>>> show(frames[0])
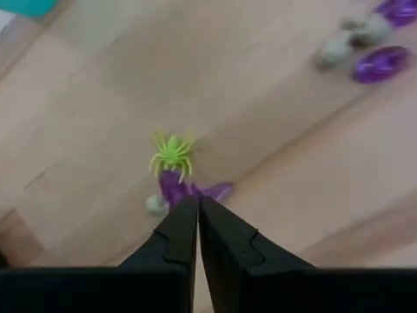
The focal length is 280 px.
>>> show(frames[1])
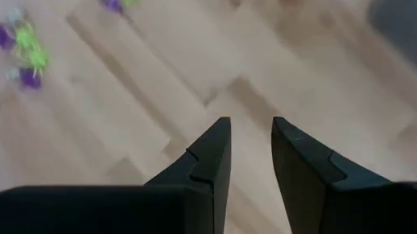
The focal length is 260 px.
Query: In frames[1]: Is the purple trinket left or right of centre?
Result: left
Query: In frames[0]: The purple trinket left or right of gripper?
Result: right
